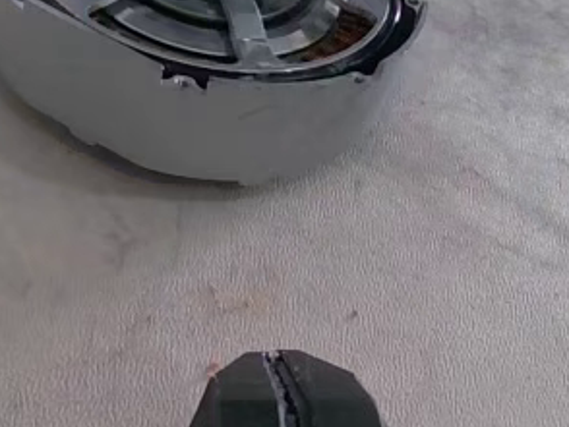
Does pixel (x=417, y=113) or pixel (x=148, y=20) sit farther from the camera?
=> pixel (x=417, y=113)
How far from the camera would you say pixel (x=271, y=317) is in cm? A rough figure will do.
=> 13 cm
Measure the straight-line distance from pixel (x=417, y=113) to pixel (x=271, y=317). Answer in cm. A rough figure will do.
=> 7 cm
How far back from the lens is pixel (x=564, y=412) in cm? A rough figure will do.
=> 13 cm
Tell me how far into the scene pixel (x=6, y=169) sits, measured from the camera. Answer in cm. A rough figure will do.
=> 13 cm
I want to know how far pixel (x=148, y=20) is from pixel (x=20, y=93). Answer in cm. A rough figure will do.
=> 3 cm
